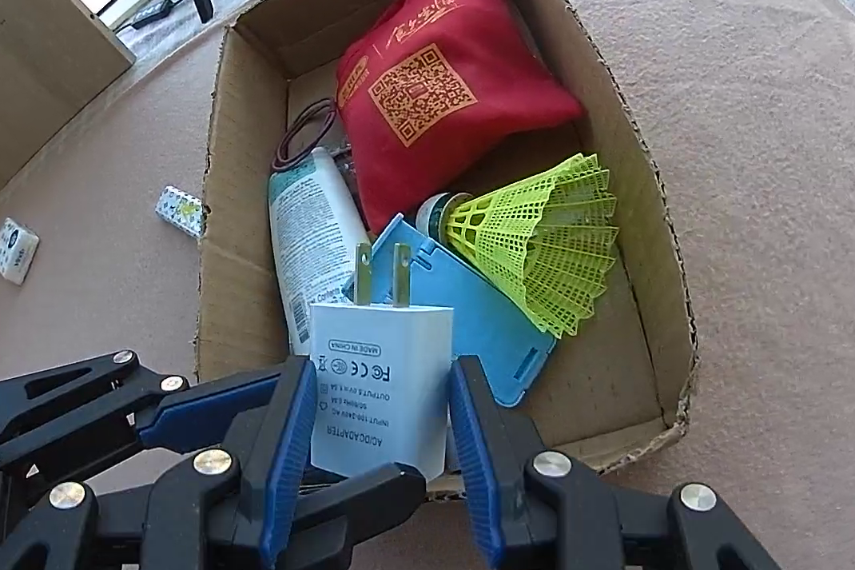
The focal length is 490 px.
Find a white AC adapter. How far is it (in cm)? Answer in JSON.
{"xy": [384, 360], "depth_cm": 11.7}
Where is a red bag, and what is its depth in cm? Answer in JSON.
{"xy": [442, 79], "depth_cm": 19.6}
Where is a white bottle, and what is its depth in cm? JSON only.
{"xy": [318, 227], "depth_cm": 21.7}
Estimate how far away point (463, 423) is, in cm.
10.0
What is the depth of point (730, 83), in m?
0.19
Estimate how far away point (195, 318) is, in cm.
28.2
